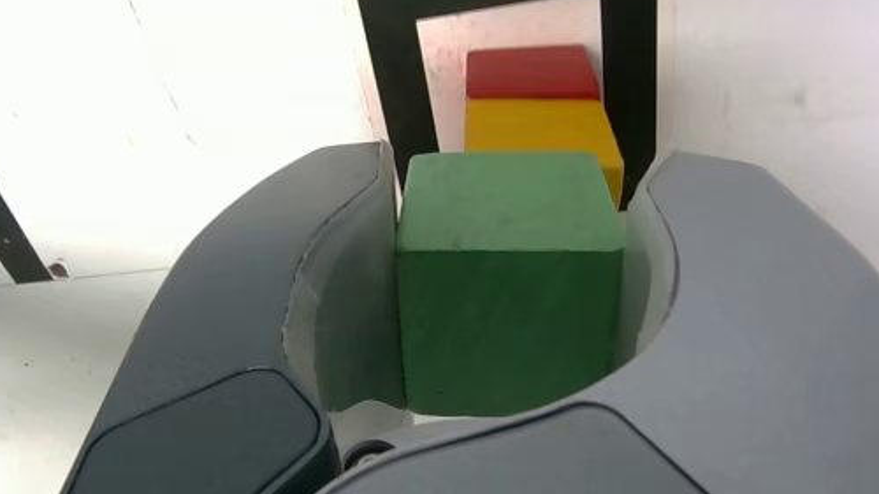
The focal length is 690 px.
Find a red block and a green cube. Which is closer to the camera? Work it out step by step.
Red block: at (538, 71), depth ≈ 21.9 cm
Green cube: at (496, 283), depth ≈ 11.3 cm
Comparison: 11.3 < 21.9
Answer: green cube
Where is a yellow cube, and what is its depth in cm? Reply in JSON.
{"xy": [500, 123], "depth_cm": 19.6}
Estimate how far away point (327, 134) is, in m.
0.261
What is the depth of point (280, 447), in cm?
6.8
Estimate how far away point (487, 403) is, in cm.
12.6
